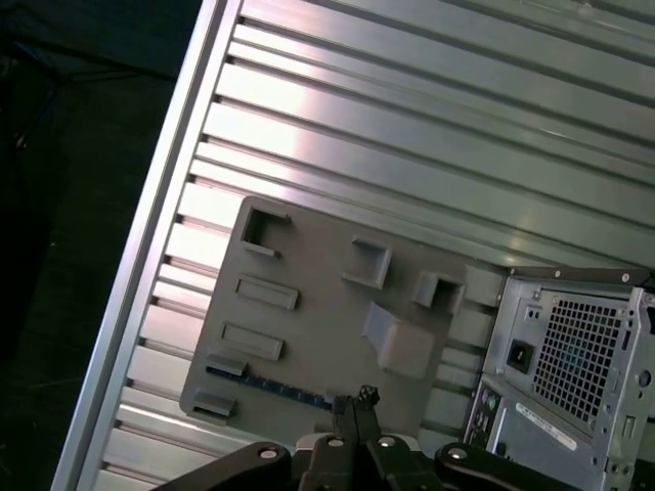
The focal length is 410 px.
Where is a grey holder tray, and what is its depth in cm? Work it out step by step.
Pixel: (329, 306)
Edges: (293, 442), (360, 225)
Span in pixels = √((360 − 293)² + (442 − 225)²) = 227 px
Actual span ≈ 20.7 cm
Distance = focal length × actual span / span in pixels = 410 × 20.7 / 227 = 37.4 cm
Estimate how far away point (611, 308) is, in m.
0.254
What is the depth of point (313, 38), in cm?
38.6
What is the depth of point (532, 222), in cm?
38.4
